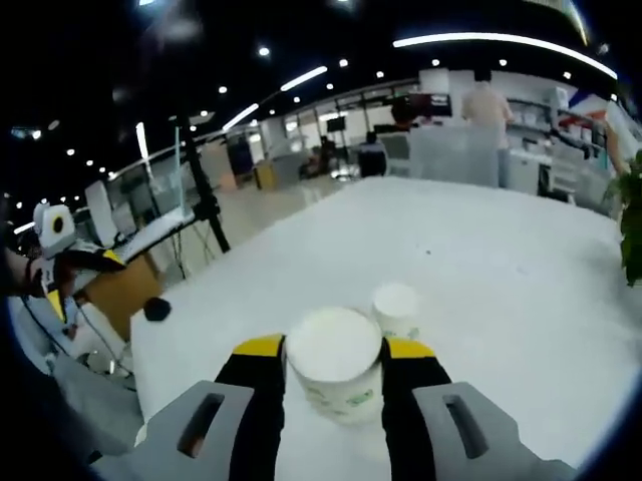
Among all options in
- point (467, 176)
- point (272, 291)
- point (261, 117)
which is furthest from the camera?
point (261, 117)

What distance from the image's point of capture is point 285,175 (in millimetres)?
4640

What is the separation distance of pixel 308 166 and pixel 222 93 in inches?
108.67

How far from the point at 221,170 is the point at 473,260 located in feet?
19.19

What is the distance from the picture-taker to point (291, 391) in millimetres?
207

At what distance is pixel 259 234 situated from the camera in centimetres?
66.2

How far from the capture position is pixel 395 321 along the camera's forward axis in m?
0.19

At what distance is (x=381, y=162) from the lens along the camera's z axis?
157.81 inches

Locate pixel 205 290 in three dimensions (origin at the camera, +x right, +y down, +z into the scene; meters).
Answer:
(-0.299, 0.107, 0.431)

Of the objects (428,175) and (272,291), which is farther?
(428,175)

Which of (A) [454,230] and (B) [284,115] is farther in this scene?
(B) [284,115]

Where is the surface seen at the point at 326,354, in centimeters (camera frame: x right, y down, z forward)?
(-0.3, 5.5, 9.7)

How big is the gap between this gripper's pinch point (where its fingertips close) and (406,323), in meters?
0.10

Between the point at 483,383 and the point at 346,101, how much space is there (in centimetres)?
562.9

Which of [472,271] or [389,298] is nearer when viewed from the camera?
[389,298]

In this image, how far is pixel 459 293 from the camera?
0.952 ft

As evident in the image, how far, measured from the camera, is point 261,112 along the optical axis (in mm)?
4665

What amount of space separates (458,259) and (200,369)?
0.49 metres

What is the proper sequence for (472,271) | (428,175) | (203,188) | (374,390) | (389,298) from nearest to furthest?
(374,390) → (389,298) → (472,271) → (203,188) → (428,175)

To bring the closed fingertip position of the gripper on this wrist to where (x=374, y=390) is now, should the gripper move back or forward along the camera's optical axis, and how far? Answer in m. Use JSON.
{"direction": "back", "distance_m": 0.022}

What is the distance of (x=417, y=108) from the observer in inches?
87.56

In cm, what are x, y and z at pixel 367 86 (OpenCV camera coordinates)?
(86.0, -383.5, 407.8)

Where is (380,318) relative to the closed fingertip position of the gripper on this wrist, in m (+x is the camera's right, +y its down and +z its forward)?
(0.037, 0.019, 0.074)

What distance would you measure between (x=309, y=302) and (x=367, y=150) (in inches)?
171.96

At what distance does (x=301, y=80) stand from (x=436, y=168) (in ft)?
14.01

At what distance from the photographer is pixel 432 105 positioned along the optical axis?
2123mm

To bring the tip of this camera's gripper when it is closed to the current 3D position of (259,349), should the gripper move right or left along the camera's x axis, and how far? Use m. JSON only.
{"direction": "left", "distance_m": 0.046}
